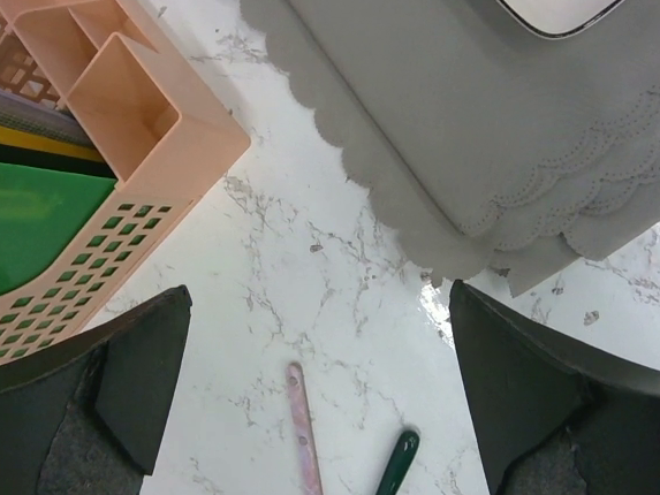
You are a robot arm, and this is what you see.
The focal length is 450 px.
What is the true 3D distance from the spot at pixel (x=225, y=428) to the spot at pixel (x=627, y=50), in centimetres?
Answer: 39.3 cm.
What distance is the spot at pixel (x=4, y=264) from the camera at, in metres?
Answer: 0.286 m.
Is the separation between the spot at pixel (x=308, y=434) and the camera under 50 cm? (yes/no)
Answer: Yes.
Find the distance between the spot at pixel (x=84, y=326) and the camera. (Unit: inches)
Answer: 16.8 in.
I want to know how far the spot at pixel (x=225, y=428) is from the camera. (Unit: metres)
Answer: 0.378 m.
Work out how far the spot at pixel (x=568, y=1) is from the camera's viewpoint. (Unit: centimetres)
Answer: 26.0 cm.
